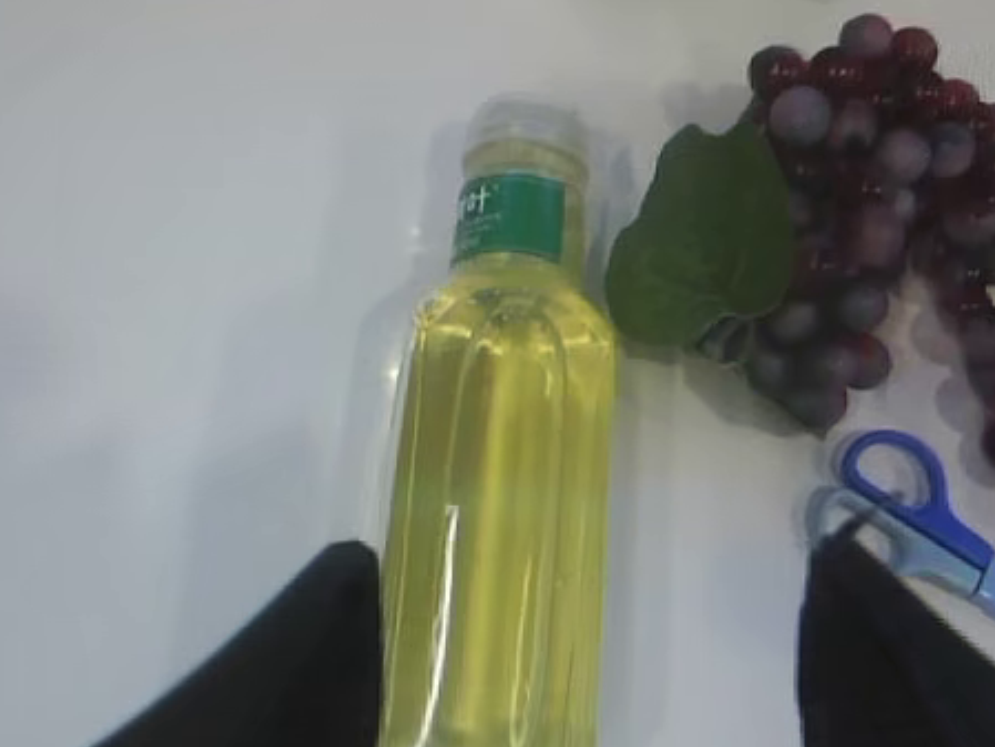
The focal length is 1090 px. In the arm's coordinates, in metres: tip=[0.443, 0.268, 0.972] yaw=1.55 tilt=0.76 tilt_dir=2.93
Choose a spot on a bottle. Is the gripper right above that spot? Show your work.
Bottle: pixel (495, 550)
Spot straight below the gripper: (469, 690)
Offset right in the image ≈ 0.005 m
Offset up in the image ≈ 0.033 m
Image right, in the arm's axes = (cos(yaw), sin(yaw)) = (cos(1.55), sin(1.55)) = (0.021, 1.000)
Image up, in the arm's axes = (-sin(yaw), cos(yaw)) = (-1.000, 0.021)
Move = offset right · image right + offset up · image up = 0.005 · (0.021, 1.000) + 0.033 · (-1.000, 0.021) = (-0.033, 0.006) m
New position = tip + move = (0.443, 0.268) + (-0.033, 0.006) = (0.410, 0.274) m
Distance to move = √((-0.033)² + 0.006²) = 0.034 m
Lined up (within 0.02 m)? 0.034 ≥ 0.02, so no
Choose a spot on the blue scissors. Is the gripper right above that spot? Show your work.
Blue scissors: pixel (934, 546)
Spot straight below the gripper: (469, 690)
Offset right in the image ≈ 0.149 m
Offset up in the image ≈ 0.049 m
Image right, in the arm's axes = (cos(yaw), sin(yaw)) = (cos(1.55), sin(1.55)) = (0.021, 1.000)
Image up, in the arm's axes = (-sin(yaw), cos(yaw)) = (-1.000, 0.021)
Move = offset right · image right + offset up · image up = 0.149 · (0.021, 1.000) + 0.049 · (-1.000, 0.021) = (-0.046, 0.150) m
New position = tip + move = (0.443, 0.268) + (-0.046, 0.150) = (0.397, 0.418) m
Distance to move = √((-0.046)² + 0.150²) = 0.157 m
Lined up (within 0.02 m)? 0.157 ≥ 0.02, so no
